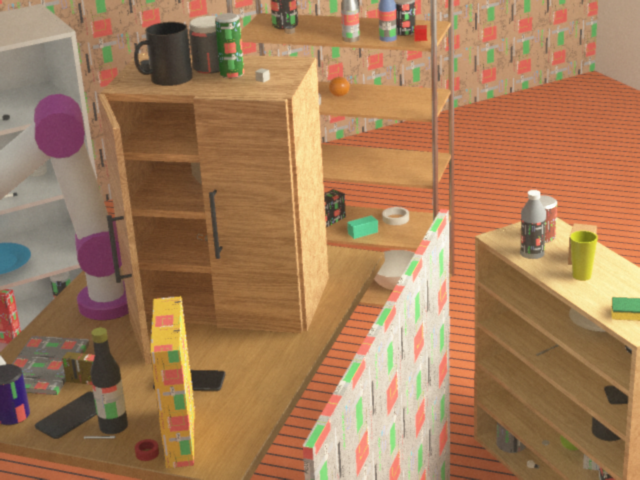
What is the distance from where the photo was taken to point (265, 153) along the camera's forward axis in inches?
107.89

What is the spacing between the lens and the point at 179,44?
2752mm

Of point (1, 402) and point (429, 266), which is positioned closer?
point (1, 402)

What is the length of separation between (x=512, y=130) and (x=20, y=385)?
3541 mm

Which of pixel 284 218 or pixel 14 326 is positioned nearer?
pixel 284 218

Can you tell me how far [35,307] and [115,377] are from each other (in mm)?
1604

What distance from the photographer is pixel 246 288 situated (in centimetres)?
291.4

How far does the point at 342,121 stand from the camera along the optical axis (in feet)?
18.92

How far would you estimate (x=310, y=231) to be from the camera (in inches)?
115.40

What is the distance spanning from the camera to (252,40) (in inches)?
163.18

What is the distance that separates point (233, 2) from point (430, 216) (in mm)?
1378

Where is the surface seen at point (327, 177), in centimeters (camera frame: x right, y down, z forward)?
(2.5, -21.0, 430.6)

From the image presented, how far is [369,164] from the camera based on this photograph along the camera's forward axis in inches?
172.46

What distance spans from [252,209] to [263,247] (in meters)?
0.10

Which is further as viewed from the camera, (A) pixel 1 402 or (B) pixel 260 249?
(B) pixel 260 249

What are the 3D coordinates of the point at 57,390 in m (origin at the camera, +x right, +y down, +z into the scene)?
(-0.568, 0.326, 2.777)

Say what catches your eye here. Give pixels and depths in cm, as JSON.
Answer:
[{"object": "can", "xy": [229, 45], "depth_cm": 276.5}, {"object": "bottle", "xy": [107, 386], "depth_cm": 258.5}]

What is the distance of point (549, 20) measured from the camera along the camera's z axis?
20.046 feet
